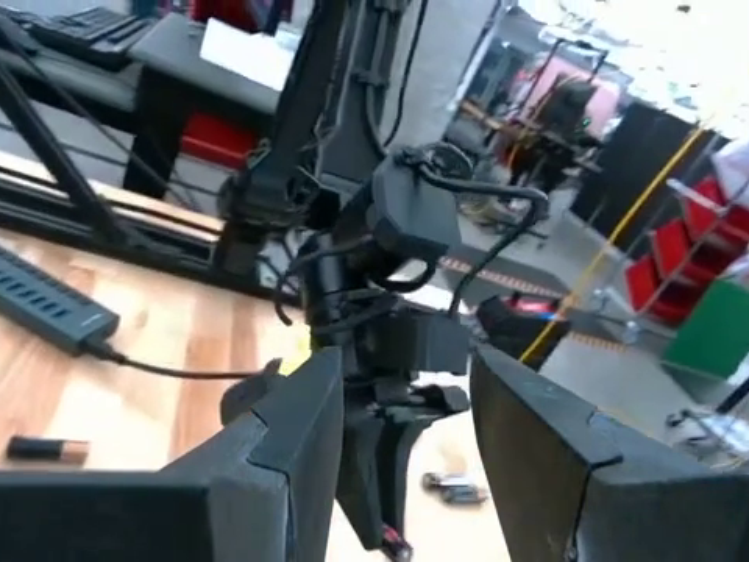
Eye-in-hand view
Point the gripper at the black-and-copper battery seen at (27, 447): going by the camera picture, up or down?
Down.
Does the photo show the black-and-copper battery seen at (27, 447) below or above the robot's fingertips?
Below.
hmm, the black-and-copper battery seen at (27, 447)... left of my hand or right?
Left.
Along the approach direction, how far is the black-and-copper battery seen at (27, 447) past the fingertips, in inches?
7.3 inches.
